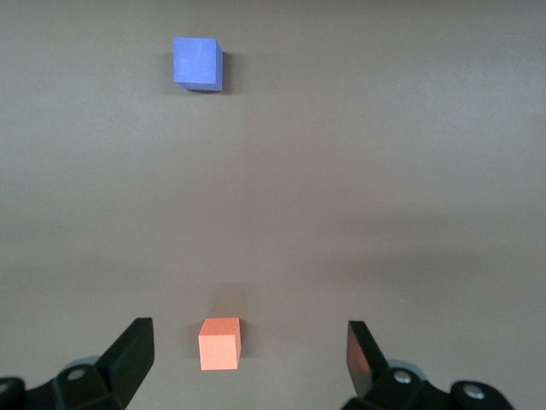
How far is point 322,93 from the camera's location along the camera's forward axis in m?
0.523

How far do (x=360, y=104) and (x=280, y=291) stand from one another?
343mm

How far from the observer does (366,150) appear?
1.771ft

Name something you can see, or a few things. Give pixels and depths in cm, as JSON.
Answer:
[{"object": "orange block", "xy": [220, 342], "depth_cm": 53.9}, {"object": "purple block", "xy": [198, 64], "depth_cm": 46.1}]

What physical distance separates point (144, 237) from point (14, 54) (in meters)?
0.345

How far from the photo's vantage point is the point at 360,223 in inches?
22.15

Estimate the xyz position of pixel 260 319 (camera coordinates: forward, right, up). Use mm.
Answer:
(595, -26, -205)

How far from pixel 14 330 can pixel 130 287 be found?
23.2 cm

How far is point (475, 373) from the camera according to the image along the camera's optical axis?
616 mm

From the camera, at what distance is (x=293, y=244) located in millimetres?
569

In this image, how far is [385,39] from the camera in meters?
0.509

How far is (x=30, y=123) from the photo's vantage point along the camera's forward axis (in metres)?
0.527

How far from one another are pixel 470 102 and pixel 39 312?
2.702 feet

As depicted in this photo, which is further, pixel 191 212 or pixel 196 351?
pixel 196 351

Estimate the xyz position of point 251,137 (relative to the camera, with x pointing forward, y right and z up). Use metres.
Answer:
(0.535, -0.039, 0.112)

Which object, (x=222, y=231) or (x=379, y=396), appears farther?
(x=222, y=231)

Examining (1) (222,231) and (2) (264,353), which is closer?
(1) (222,231)

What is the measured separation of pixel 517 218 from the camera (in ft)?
1.846
